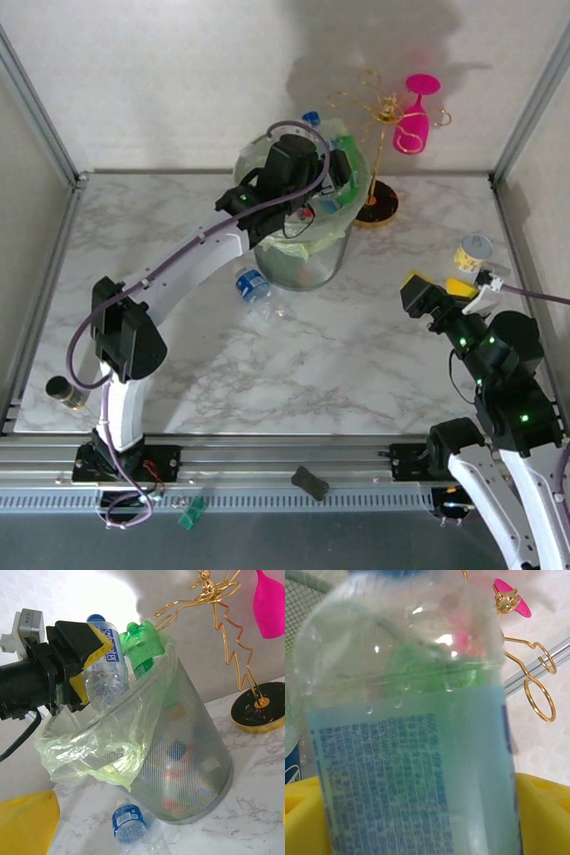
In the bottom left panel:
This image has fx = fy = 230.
(1) Please say distance from gripper finger tip until the bin at <187, 748>. No need to be exact.
Solution: Close to 264 mm.
